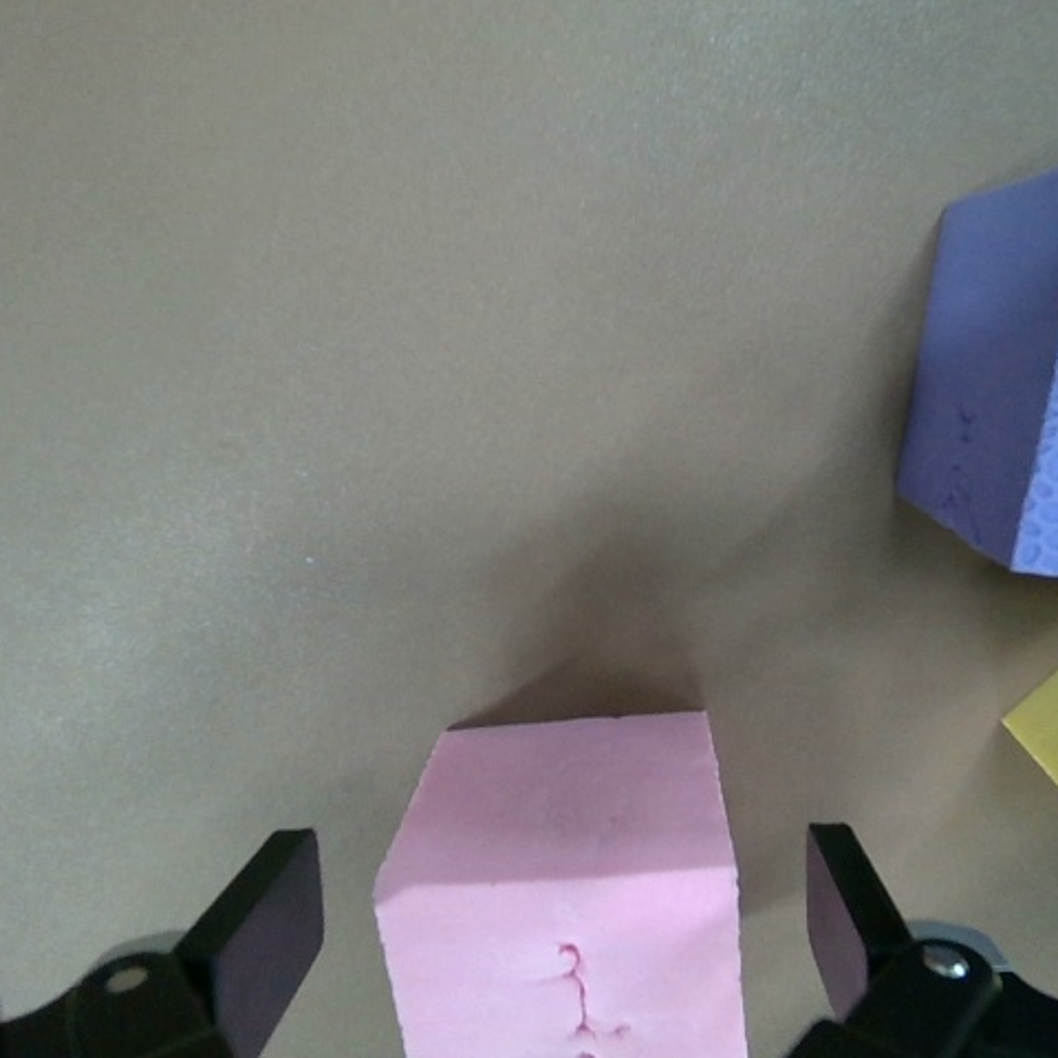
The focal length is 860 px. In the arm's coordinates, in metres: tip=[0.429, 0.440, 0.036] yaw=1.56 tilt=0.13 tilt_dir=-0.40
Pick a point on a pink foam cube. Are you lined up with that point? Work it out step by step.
Pink foam cube: pixel (565, 895)
Spot straight below the gripper: (564, 842)
Offset right in the image ≈ 0.003 m
Offset up in the image ≈ 0.005 m (as if seen from straight overhead; perspective puts the point's pixel below the landing spot)
Image right, in the arm's axes = (cos(yaw), sin(yaw)) = (cos(1.56), sin(1.56)) = (0.011, 1.000)
Image up, in the arm's axes = (-sin(yaw), cos(yaw)) = (-1.000, 0.011)
Move = offset right × image right + offset up × image up = 0.003 × (0.011, 1.000) + 0.005 × (-1.000, 0.011) = (-0.005, 0.003) m
New position = tip + move = (0.429, 0.440) + (-0.005, 0.003) = (0.424, 0.443) m
Distance to move = √((-0.005)² + 0.003²) = 0.006 m
Lined up (within 0.02 m)? 0.006 < 0.02, so yes
